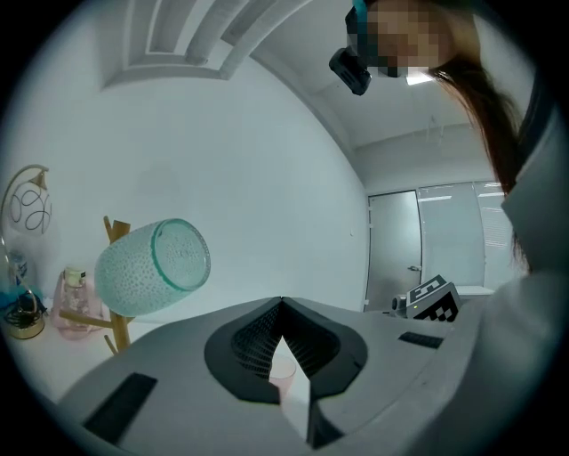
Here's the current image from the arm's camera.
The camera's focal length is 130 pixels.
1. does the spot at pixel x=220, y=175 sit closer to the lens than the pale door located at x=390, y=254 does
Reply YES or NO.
YES.
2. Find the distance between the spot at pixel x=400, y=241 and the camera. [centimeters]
185.7 centimeters, roughly.
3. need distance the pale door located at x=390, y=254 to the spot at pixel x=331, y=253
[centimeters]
Best guess: 158.7 centimeters.
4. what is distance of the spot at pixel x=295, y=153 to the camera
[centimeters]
89.9 centimeters, roughly.
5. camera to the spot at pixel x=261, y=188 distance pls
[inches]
It's roughly 26.8 inches from the lens.
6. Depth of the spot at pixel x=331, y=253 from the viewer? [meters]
1.183 meters, roughly.
